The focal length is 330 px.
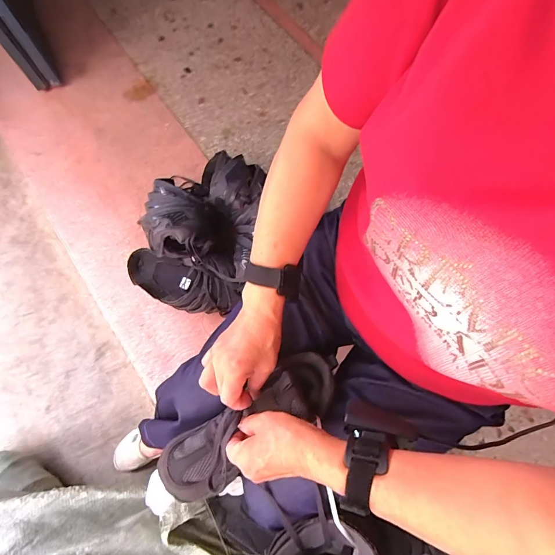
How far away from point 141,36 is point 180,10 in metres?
0.193

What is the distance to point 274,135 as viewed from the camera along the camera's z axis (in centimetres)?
110.9

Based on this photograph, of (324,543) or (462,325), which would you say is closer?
(462,325)

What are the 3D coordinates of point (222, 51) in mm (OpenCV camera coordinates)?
(-209, -849, 1258)

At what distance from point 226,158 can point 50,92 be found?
0.772 metres

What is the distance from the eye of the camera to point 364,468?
279 millimetres

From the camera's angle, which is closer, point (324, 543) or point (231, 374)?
point (231, 374)

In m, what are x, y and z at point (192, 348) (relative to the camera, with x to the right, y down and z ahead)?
(-0.226, 0.189, 0.889)

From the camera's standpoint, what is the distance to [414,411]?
413 millimetres

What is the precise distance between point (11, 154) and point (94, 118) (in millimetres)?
286

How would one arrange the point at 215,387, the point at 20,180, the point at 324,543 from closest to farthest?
1. the point at 215,387
2. the point at 324,543
3. the point at 20,180

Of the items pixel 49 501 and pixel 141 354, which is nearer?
pixel 49 501

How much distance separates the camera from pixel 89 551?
1.975ft

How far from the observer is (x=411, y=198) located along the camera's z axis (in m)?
0.187

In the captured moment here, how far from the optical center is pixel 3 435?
85.5 cm

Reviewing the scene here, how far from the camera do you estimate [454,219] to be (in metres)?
0.172

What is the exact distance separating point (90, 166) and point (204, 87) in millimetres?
482

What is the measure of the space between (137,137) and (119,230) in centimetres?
34.3

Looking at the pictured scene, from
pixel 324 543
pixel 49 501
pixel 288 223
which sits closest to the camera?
pixel 288 223

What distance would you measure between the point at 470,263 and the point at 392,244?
4.8 cm

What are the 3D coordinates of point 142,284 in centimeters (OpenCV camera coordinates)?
(-36.8, 1.8, 91.1)

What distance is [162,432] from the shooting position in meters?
0.532

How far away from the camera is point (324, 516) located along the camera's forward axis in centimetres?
39.6
